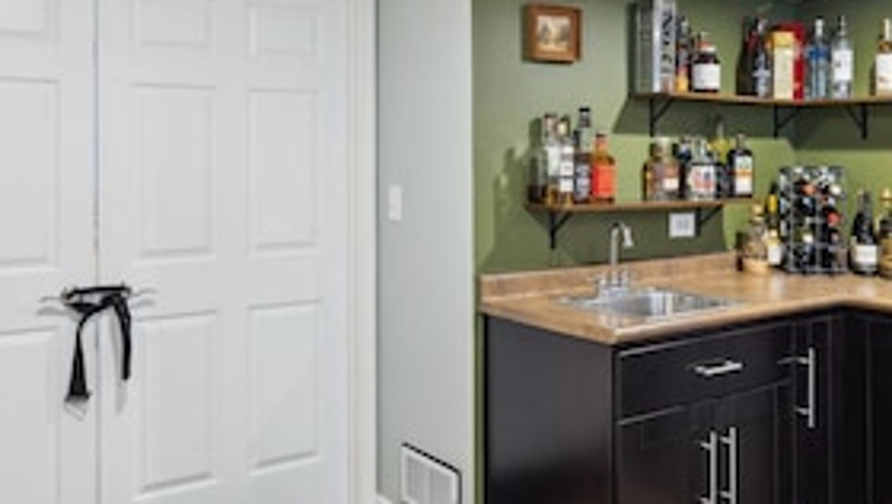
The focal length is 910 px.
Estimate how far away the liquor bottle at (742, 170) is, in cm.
361.9
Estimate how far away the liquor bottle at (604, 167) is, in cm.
313.3
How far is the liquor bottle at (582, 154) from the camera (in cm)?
308.6
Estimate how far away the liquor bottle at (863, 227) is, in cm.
357.3
